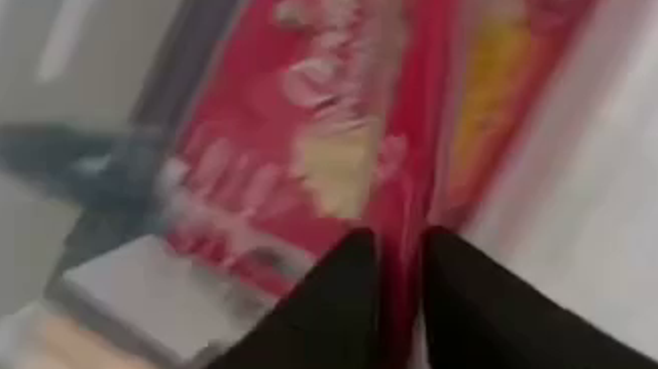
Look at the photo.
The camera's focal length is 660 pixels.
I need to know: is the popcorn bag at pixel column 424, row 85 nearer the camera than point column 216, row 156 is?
yes
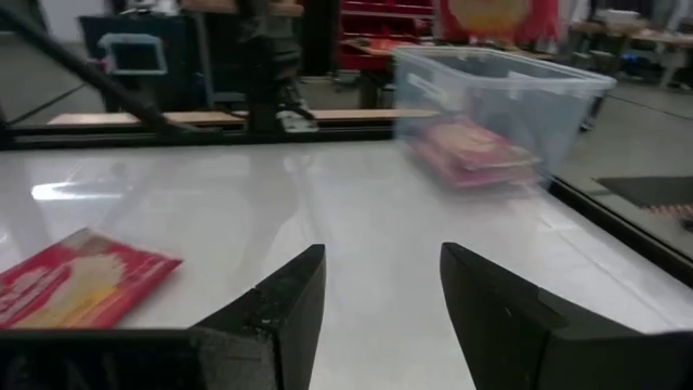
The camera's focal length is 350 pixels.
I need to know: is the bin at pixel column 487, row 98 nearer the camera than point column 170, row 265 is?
no
